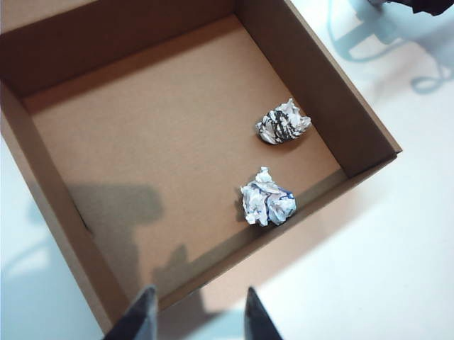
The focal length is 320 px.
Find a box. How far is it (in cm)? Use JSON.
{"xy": [135, 100], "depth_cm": 26.1}
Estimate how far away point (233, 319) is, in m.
0.228
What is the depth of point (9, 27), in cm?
19.7
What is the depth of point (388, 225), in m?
0.266
